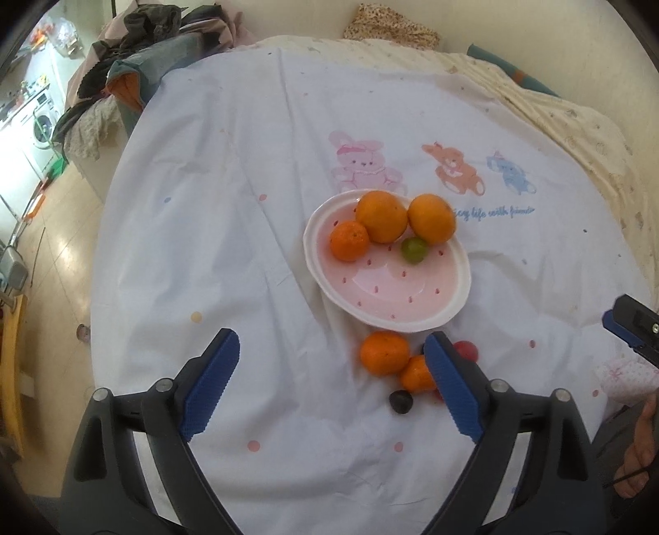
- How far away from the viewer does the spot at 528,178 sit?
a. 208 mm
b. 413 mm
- b. 413 mm
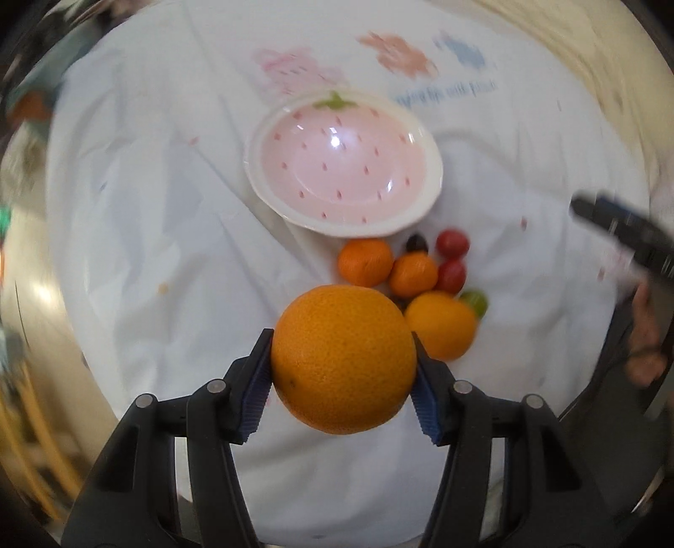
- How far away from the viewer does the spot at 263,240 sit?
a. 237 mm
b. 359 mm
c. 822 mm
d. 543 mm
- a. 237 mm
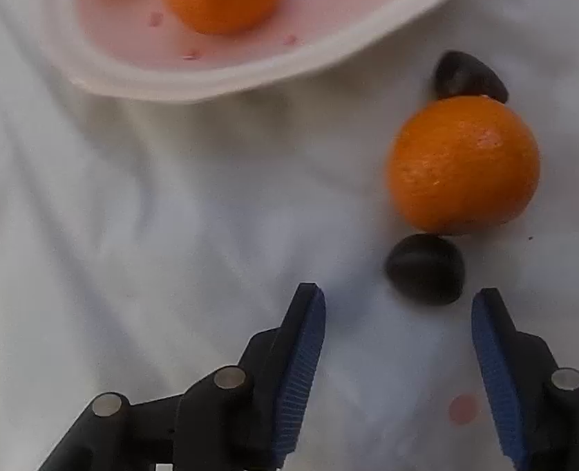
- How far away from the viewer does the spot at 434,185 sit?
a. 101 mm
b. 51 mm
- a. 101 mm
